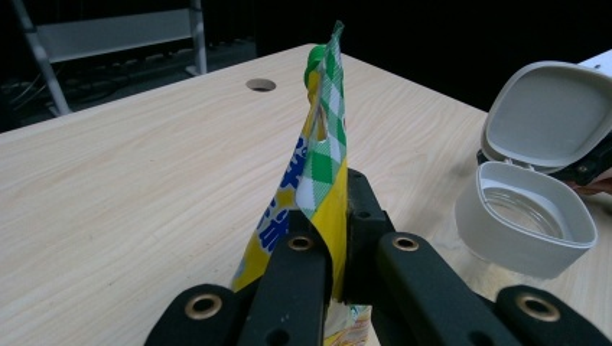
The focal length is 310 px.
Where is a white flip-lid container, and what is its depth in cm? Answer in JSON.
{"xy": [554, 103], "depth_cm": 22.7}
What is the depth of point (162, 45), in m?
2.046
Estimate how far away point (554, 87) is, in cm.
22.0
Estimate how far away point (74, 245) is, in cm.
26.0
